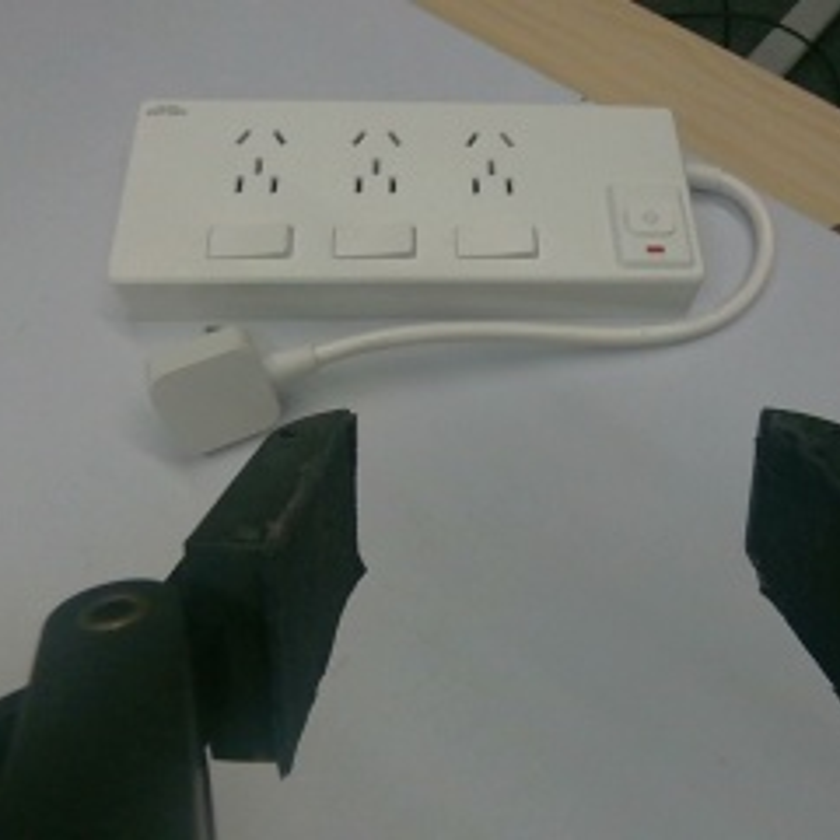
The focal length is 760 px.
Compared to 7.2 centimetres, is the plug wider?
Answer: no
Which has the larger depth value, the power strip or the plug? Answer in a sentence.
Answer: Seen from the camera, of the power strip and the plug the further one is the power strip.
